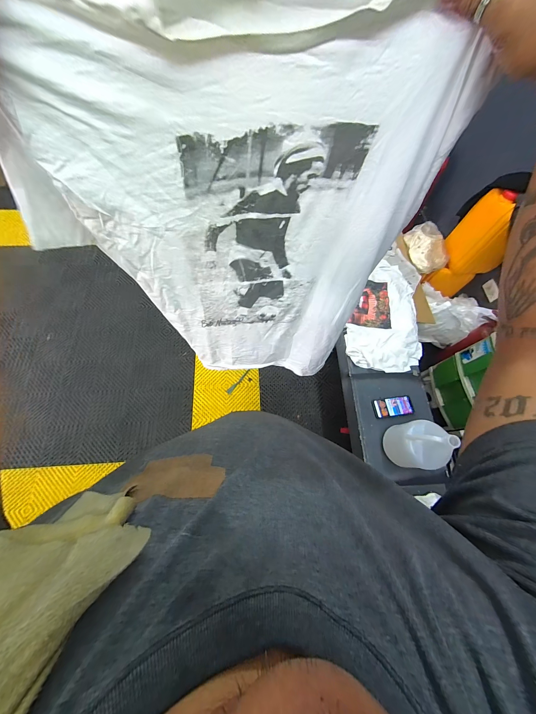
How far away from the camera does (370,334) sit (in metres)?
1.143

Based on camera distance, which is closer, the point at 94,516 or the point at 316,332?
the point at 94,516

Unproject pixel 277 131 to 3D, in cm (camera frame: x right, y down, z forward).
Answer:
(1.0, -25.7, 28.3)

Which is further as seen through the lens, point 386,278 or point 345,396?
point 386,278

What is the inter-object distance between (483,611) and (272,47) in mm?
459

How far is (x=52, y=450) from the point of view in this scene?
4.628 ft

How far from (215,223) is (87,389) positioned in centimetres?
160.9

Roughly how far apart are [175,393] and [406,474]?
127.0cm

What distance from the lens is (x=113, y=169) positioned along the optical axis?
29.0 cm

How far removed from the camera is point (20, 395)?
4.949ft

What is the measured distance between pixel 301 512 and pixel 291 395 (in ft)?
4.480

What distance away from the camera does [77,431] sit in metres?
1.453

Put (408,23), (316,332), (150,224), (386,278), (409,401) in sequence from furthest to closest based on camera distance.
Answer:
1. (386,278)
2. (409,401)
3. (316,332)
4. (150,224)
5. (408,23)

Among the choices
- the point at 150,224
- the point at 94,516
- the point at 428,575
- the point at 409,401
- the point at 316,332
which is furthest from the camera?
the point at 409,401

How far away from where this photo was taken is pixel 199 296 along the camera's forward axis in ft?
1.647

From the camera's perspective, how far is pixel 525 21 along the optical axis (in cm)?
19.0

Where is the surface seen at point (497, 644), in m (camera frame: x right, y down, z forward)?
(0.123, 0.155, 0.133)

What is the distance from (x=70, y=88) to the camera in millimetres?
231

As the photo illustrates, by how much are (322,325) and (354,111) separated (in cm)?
37.1

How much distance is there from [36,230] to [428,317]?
61.66 inches

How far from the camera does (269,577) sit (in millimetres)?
143

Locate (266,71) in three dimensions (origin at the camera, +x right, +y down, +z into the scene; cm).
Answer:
(-0.1, -28.0, 24.3)

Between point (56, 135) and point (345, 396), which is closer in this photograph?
point (56, 135)
